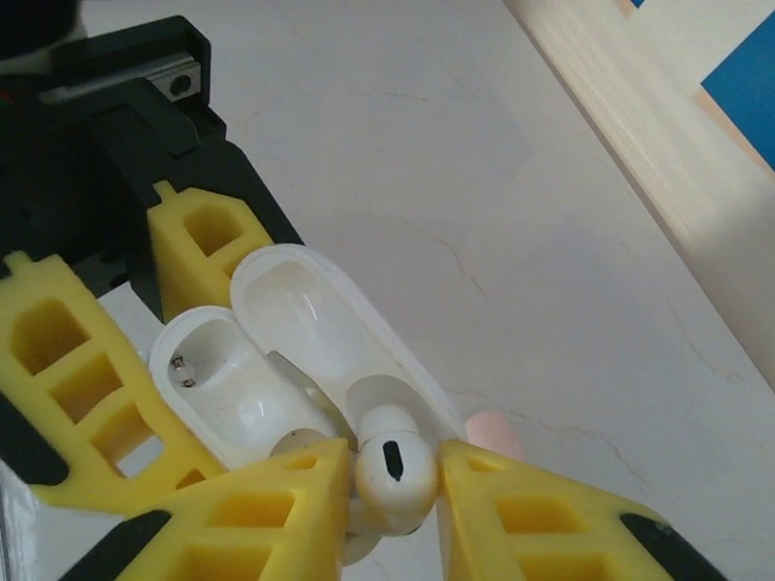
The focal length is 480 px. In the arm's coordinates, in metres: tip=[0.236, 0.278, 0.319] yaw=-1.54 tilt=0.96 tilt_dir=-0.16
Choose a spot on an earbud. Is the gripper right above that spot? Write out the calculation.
Earbud: at (396, 472)
Where the gripper would land: (391, 461)
Error right in the picture ≈ -0.003 m
Error up in the picture ≈ -0.004 m
Picture right, in the arm's axes = (cos(yaw), sin(yaw)) = (cos(-1.54), sin(-1.54)) = (0.031, -1.000)
Picture up, in the arm's axes = (-sin(yaw), cos(yaw)) = (1.000, 0.031)
Move = error right · picture right + error up · picture up = -0.003 · (0.031, -1.000) + (-0.004) · (1.000, 0.031) = (-0.004, 0.003) m
Goal = tip + move = (0.236, 0.278) + (-0.004, 0.003) = (0.232, 0.281) m
Length of the move = √((-0.004)² + 0.003²) = 0.005 m
Lined up (within 0.02 m)? 0.005 < 0.02, so yes
